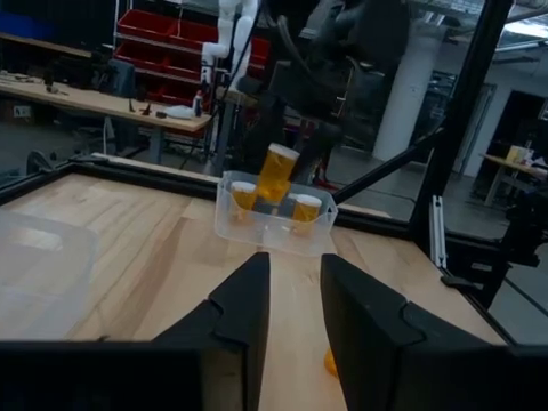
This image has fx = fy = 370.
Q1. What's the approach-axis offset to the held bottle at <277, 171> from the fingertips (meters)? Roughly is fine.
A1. 0.38 meters.

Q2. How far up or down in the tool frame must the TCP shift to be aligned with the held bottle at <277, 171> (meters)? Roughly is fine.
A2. 0.07 meters down.

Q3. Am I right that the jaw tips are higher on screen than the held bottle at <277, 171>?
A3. No.

